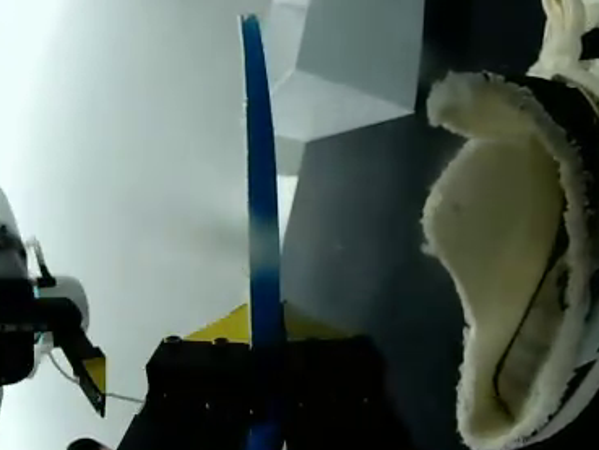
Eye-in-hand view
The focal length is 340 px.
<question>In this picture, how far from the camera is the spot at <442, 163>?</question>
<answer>Approximately 11.5 inches.</answer>
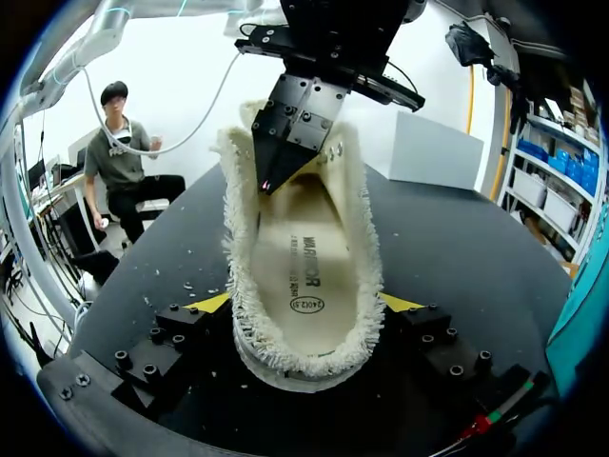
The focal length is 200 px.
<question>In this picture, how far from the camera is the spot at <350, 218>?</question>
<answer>Approximately 3.9 inches.</answer>
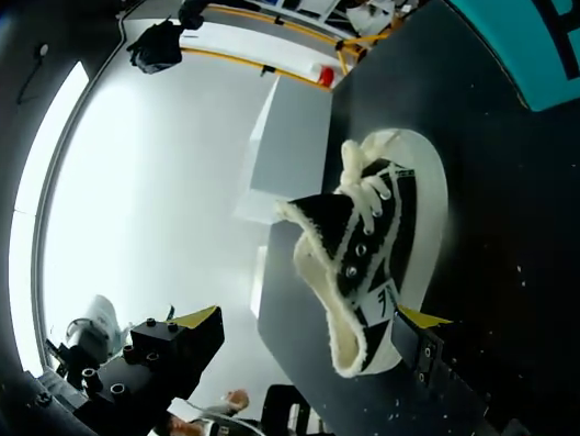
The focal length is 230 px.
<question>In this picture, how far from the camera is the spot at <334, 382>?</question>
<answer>Approximately 10.6 inches.</answer>
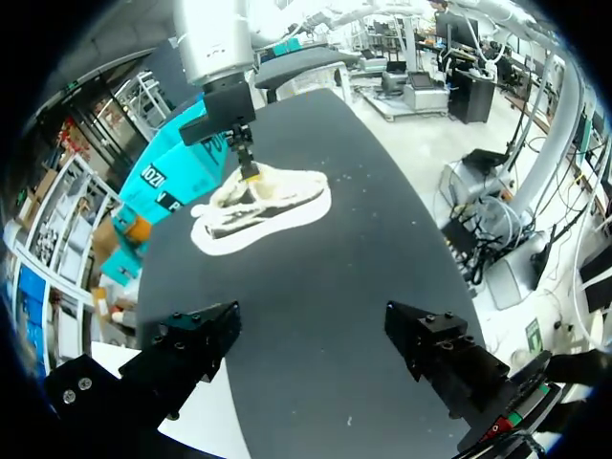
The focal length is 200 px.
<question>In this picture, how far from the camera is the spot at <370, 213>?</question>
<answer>Approximately 12.4 inches.</answer>
